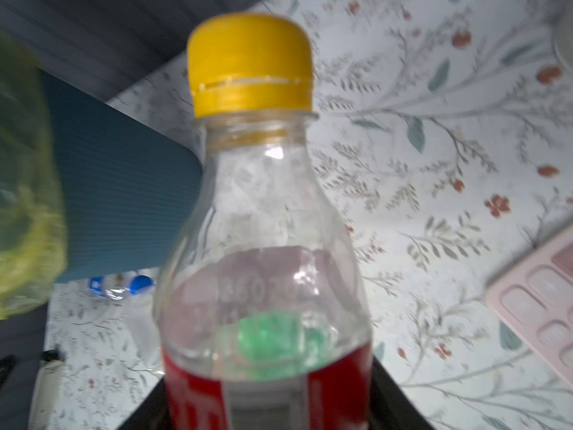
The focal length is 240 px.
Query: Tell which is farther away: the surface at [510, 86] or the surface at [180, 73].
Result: the surface at [180, 73]
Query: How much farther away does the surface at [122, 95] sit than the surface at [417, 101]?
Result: 0.291 meters
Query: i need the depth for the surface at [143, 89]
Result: 0.493 meters
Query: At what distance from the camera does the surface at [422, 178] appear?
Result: 0.236 meters
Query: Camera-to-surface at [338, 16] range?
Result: 0.296 meters
